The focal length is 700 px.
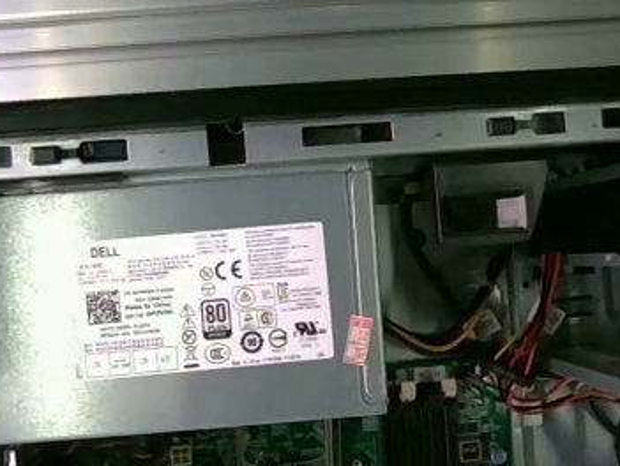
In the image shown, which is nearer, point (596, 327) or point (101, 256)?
point (101, 256)

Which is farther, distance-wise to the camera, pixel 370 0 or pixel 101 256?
pixel 370 0

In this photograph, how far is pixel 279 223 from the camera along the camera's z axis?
21.7cm

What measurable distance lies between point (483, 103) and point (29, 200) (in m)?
0.140

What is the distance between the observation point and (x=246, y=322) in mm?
214

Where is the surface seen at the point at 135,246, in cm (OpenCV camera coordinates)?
(-5.4, 0.4, 21.1)

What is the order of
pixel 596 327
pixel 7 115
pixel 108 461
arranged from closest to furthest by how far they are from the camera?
pixel 7 115, pixel 108 461, pixel 596 327

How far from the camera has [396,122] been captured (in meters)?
0.212

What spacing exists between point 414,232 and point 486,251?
0.040 metres

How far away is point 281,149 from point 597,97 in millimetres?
97

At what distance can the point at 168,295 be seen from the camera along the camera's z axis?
8.34 inches

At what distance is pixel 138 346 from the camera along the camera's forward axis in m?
0.210

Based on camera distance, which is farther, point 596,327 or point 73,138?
point 596,327

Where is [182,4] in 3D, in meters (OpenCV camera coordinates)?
(-0.068, -0.122, 0.374)

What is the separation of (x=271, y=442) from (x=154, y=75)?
20.2cm

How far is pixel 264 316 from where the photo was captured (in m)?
0.215

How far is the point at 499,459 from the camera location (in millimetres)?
361

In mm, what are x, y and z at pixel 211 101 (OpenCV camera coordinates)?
(-29, -38, 206)

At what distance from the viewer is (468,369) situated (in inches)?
14.27

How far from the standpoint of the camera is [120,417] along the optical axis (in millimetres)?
209

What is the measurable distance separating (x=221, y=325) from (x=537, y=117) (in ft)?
0.376

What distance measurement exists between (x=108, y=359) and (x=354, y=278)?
0.261 ft

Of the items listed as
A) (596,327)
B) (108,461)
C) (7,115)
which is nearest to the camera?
(7,115)
